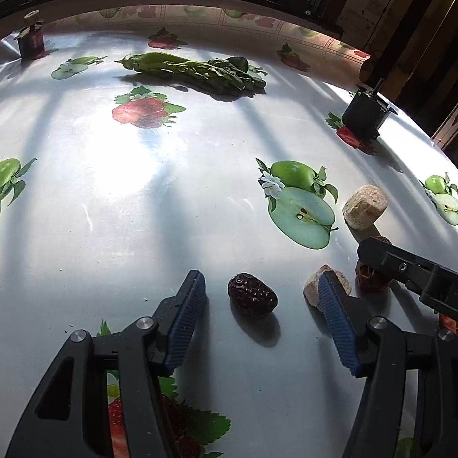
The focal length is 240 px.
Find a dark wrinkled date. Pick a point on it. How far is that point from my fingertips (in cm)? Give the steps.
Where the fingertips would meet: pixel (261, 274), depth ~ 13.1 cm
Dark wrinkled date: pixel (251, 295), depth ~ 11.9 cm
Ahead = object depth - fingertip depth = 11.9 - 13.1 = -1.2 cm
Right of the fingertips ~ -0.5 cm
Down from the fingertips ~ 0.8 cm
Total distance = sqrt(ahead**2 + right**2 + down**2) = sqrt((-1.2)**2 + (-0.5)**2 + 0.8**2) = 1.5 cm
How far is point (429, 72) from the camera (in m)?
0.90
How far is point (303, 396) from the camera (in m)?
0.10
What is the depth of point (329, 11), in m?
0.88
